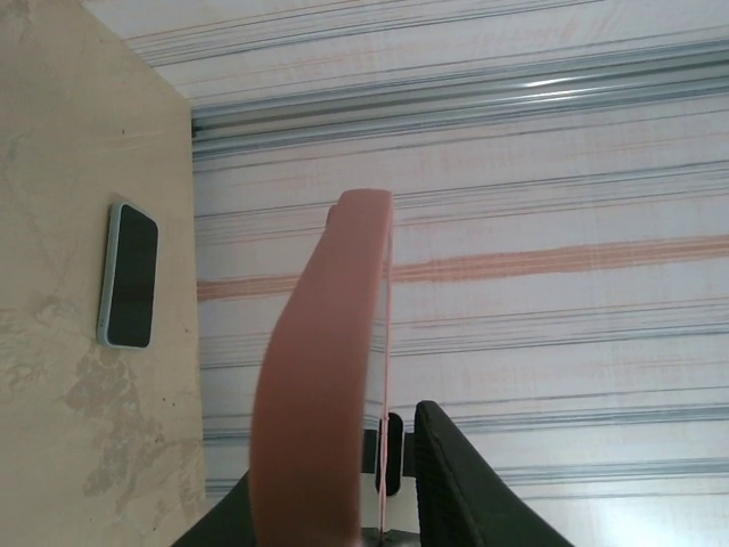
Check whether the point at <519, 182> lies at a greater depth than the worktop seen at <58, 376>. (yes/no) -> Yes.
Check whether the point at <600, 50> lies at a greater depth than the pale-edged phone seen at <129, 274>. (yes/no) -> Yes.
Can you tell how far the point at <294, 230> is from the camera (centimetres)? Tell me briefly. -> The point at <294, 230> is at a depth of 68.8 centimetres.
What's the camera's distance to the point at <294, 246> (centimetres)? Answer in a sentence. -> The point at <294, 246> lies at roughly 68.6 centimetres from the camera.
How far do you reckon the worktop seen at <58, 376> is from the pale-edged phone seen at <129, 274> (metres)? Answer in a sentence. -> The distance of the worktop seen at <58, 376> from the pale-edged phone seen at <129, 274> is about 0.125 metres.
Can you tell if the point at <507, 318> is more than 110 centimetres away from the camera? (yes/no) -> No.
